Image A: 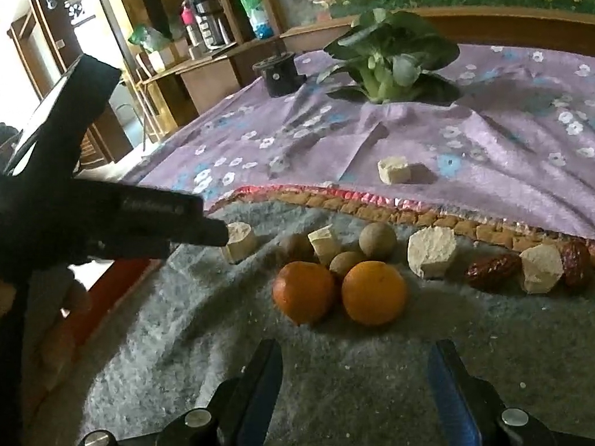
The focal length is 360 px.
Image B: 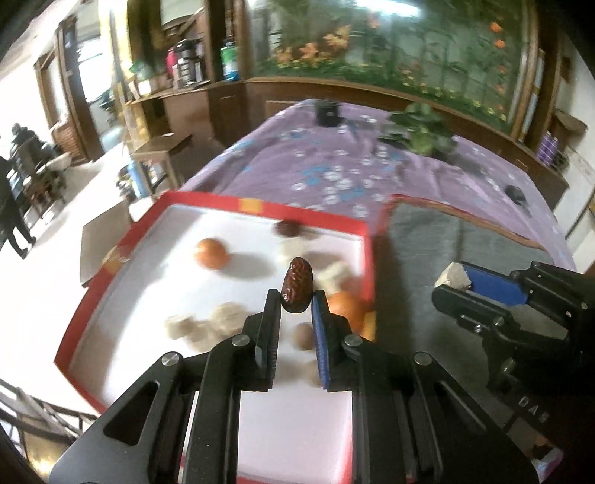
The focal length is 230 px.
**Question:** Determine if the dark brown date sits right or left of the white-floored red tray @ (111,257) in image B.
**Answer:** right

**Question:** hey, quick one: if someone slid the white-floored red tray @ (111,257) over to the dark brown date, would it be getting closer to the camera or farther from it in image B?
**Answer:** closer

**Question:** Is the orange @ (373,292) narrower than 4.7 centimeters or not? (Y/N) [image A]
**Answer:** Y

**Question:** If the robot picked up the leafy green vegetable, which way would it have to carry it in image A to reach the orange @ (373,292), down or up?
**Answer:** down

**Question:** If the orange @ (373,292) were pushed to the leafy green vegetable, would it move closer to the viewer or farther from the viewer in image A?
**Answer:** farther

